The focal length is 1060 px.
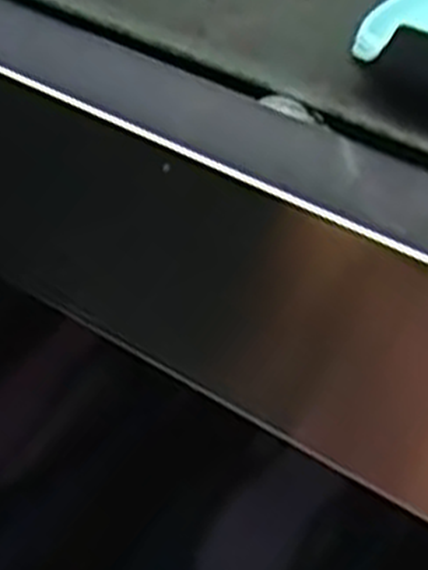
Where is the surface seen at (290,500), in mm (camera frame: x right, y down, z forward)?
(52, 151, 762)

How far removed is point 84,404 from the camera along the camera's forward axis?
2.624ft

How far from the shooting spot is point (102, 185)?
65.6 cm

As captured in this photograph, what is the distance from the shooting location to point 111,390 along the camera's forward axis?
80.4cm

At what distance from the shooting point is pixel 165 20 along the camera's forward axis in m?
0.398

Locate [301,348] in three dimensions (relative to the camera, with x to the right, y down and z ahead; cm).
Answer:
(5.5, 4.0, 69.4)

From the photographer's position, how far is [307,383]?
687 millimetres

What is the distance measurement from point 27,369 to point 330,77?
51.6 centimetres

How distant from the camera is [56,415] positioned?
31.37 inches

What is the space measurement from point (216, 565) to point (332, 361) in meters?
0.177

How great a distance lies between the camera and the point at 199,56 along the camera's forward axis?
1.247ft

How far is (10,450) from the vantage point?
2.604 feet

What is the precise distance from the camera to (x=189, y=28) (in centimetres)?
39.3

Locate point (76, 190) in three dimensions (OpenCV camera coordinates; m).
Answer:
(-0.086, -0.059, 0.654)
